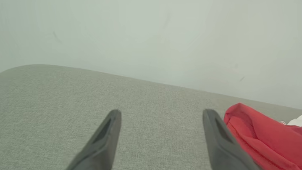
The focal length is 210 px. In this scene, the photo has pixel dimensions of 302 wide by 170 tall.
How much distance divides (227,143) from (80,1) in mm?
587

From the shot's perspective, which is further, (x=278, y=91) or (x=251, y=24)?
(x=278, y=91)

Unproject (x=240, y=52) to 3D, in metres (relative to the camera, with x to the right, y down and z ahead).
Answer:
(0.260, -0.094, 0.588)

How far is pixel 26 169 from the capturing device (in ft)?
0.682

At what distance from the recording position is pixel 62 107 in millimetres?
313

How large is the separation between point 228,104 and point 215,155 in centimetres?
35.7

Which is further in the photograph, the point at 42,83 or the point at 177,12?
the point at 177,12

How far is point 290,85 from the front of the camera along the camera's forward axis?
61.6 cm

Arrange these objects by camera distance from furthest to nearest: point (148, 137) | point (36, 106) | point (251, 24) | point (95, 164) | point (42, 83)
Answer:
point (251, 24), point (42, 83), point (36, 106), point (148, 137), point (95, 164)

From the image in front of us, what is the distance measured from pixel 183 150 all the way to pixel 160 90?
0.553ft

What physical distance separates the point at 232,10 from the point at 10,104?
54.5cm

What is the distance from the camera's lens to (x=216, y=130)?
0.286 feet

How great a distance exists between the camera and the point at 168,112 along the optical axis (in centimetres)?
33.5

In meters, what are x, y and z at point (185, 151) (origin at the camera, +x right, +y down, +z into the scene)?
(0.045, 0.086, 0.261)

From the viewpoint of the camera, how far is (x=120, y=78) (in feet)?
1.468

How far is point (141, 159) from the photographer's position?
23.8cm

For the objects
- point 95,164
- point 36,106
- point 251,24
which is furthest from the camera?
point 251,24

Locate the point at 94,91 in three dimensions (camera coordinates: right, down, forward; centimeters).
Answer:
(-10.1, 1.3, 36.7)

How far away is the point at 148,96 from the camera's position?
0.380 meters

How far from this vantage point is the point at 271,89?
0.625 m

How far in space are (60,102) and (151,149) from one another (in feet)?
0.548

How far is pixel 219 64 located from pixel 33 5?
0.551m

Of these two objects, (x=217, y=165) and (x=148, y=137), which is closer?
(x=217, y=165)
